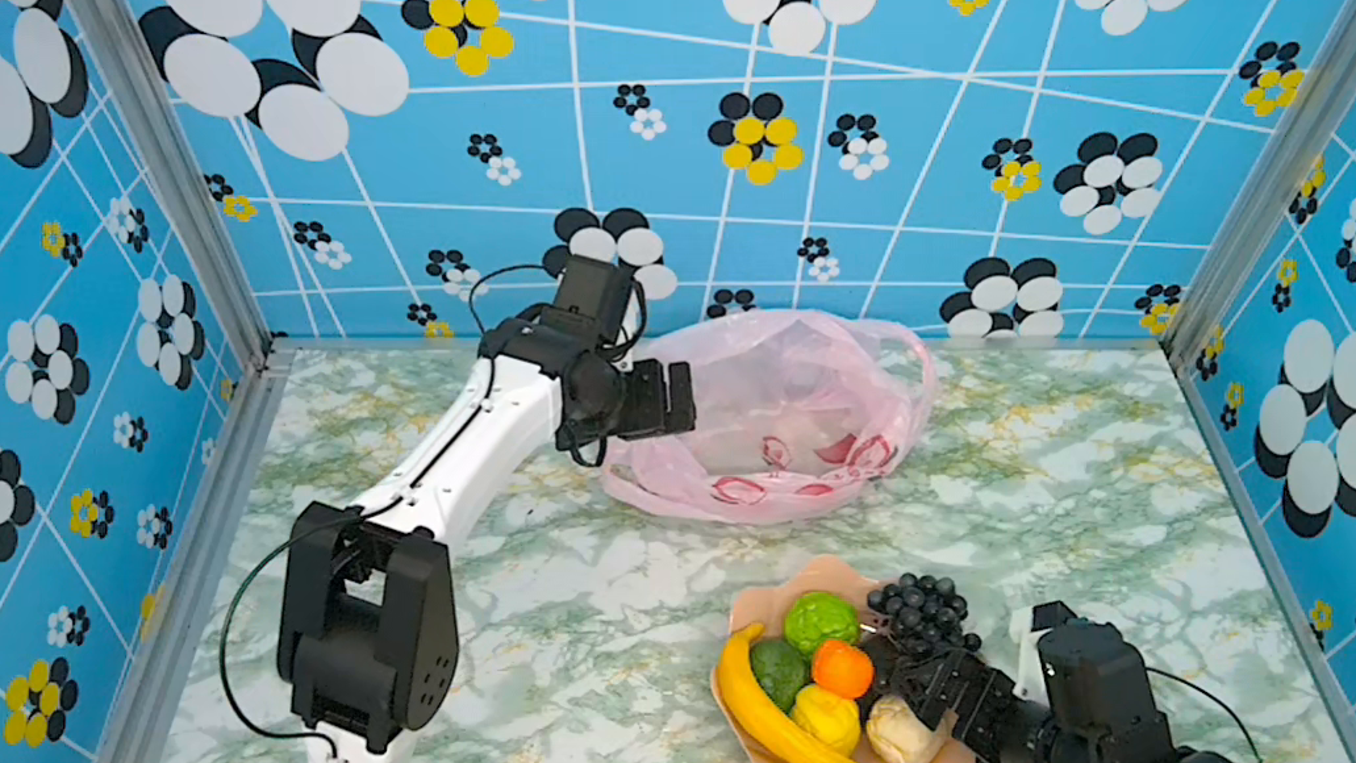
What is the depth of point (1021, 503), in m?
1.080
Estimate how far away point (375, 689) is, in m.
0.560
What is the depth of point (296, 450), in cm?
112.4
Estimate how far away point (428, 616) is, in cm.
55.4
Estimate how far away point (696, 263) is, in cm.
118.5
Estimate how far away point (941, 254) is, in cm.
117.6
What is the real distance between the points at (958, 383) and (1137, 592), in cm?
32.0
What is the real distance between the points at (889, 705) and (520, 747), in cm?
34.0
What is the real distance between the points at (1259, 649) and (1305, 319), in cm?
35.6
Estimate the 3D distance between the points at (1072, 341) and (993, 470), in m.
0.285
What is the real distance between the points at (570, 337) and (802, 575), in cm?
42.7
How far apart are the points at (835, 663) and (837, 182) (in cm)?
54.4
